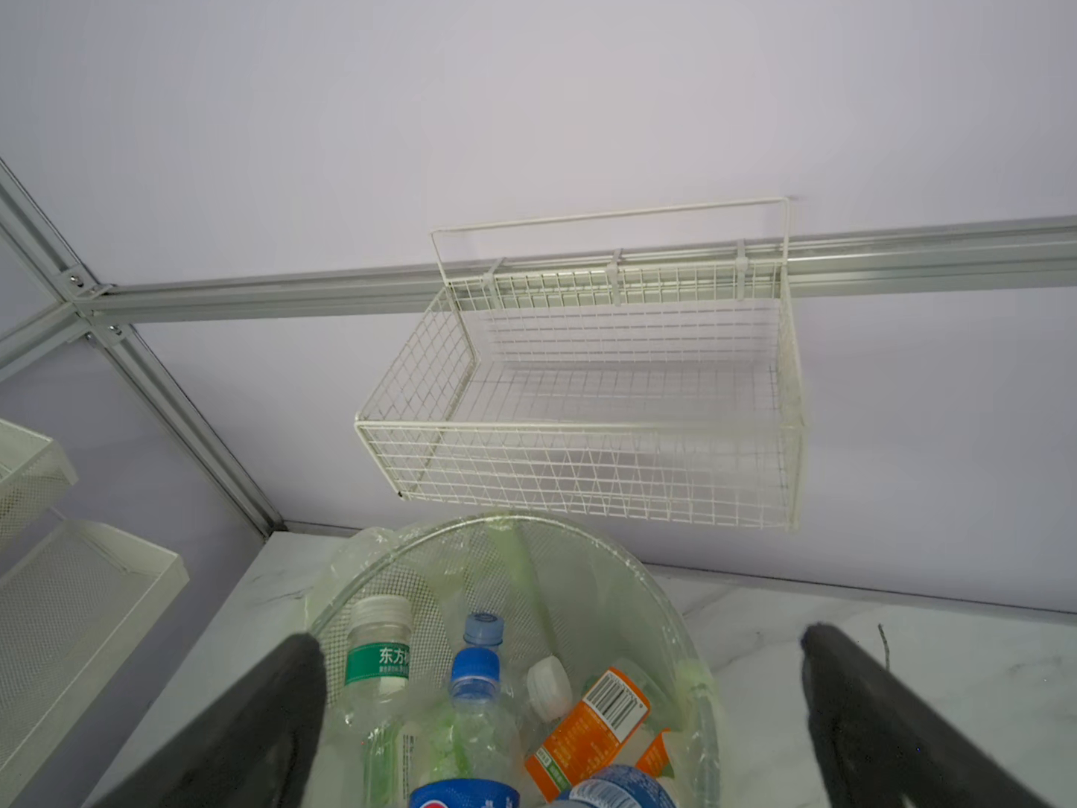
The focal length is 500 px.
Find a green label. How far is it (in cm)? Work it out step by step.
Pixel: (382, 658)
Edge pixels: (346, 665), (409, 658)
Size in the image = sqrt((409 - 346)**2 + (665 - 658)**2) = 63 px
Actual size ~ 3.8 cm
Distance = focal length * actual size / size in the image = 500 * 3.8 / 63 = 30.2 cm
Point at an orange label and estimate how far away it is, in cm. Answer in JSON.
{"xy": [581, 745], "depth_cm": 29.1}
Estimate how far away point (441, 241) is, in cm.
42.6
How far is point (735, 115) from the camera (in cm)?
31.5
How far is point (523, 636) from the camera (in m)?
0.430
